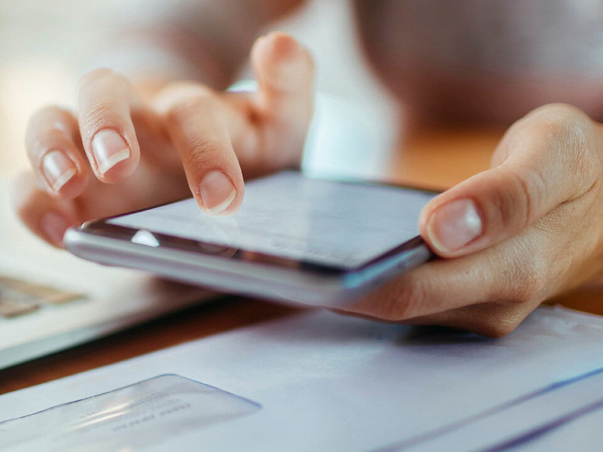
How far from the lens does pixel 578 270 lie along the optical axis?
28 centimetres

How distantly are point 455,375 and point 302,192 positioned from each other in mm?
132

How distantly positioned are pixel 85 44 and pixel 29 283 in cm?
93

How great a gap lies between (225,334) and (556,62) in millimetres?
469

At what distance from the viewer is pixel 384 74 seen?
2.44ft

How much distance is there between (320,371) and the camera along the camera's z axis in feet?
0.72

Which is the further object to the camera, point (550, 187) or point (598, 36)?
point (598, 36)

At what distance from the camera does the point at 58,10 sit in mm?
1351

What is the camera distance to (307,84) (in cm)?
41

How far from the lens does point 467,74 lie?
25.1 inches

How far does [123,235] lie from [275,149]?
0.69 ft

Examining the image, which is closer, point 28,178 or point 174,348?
point 174,348

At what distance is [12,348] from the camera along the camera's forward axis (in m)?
0.24

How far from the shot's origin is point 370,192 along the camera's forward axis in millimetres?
300

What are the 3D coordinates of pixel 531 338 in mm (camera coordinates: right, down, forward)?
(93, 45, 235)

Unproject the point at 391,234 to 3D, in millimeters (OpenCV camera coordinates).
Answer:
(33, 3, 215)

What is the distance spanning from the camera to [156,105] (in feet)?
1.21

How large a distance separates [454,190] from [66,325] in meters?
0.18

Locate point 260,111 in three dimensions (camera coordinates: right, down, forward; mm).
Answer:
(-29, -82, 421)

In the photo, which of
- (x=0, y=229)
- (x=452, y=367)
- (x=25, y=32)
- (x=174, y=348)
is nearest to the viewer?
(x=452, y=367)

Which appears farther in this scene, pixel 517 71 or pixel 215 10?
pixel 215 10

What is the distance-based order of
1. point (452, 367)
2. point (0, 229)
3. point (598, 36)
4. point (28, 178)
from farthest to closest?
point (598, 36) > point (0, 229) > point (28, 178) > point (452, 367)

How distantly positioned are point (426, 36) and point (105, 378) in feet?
1.85
